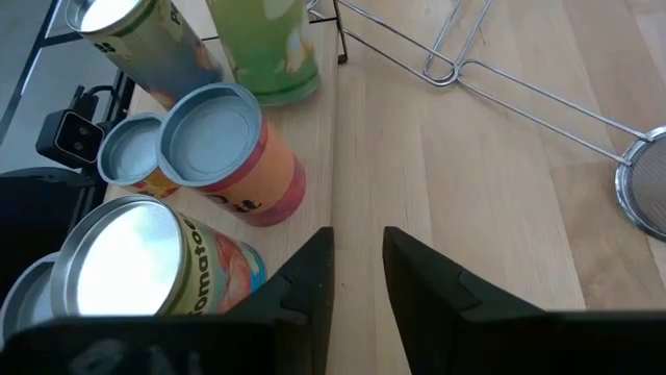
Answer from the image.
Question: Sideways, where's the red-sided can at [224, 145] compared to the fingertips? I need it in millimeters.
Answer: Looks like 70 millimeters left.

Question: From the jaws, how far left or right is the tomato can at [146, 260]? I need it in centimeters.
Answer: Around 9.3 centimeters left.

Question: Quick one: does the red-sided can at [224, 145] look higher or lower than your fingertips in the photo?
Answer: In the photo, the red-sided can at [224, 145] appears higher than the fingertips.

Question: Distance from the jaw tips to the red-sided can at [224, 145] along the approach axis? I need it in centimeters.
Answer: Looks like 8.4 centimeters.

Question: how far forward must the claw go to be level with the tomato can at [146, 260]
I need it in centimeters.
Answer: Roughly 3.2 centimeters.

